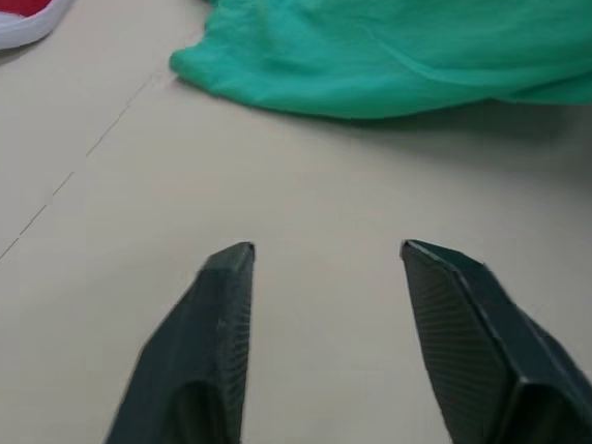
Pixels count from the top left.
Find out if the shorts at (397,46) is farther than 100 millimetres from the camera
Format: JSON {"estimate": true}
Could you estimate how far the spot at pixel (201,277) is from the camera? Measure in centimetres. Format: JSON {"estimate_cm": 7.3}
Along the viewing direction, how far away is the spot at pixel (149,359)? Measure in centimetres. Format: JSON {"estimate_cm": 6.0}
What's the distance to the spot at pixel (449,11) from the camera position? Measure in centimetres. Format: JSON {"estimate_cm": 24.4}
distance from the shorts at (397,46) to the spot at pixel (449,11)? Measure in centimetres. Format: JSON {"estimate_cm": 3.5}
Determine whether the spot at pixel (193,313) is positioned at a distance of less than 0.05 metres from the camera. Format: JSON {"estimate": false}
